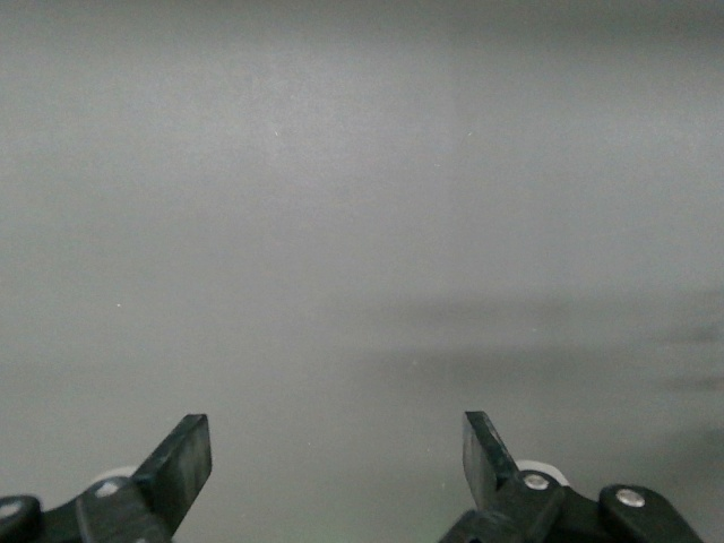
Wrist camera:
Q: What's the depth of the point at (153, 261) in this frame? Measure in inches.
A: 21.9 inches
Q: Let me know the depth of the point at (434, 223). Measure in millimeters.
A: 536 millimeters
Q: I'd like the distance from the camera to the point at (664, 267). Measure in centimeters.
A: 53.7 centimeters
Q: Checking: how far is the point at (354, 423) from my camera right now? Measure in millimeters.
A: 587 millimeters
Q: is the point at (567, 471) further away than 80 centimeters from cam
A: Nope
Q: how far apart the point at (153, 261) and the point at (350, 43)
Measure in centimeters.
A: 35.9 centimeters
